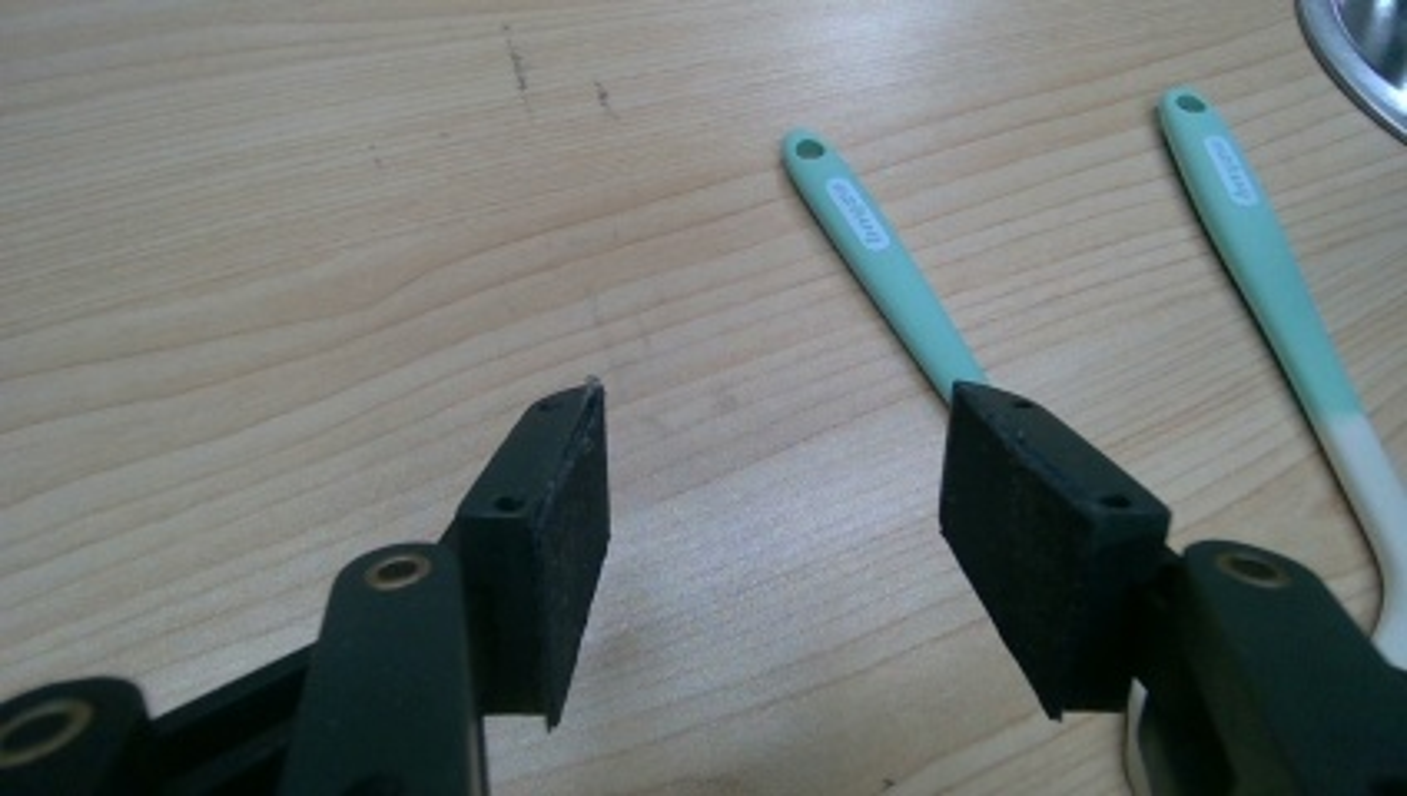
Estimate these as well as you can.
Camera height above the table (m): 0.146
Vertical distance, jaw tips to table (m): 0.046
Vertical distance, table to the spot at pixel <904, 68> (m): 0.000
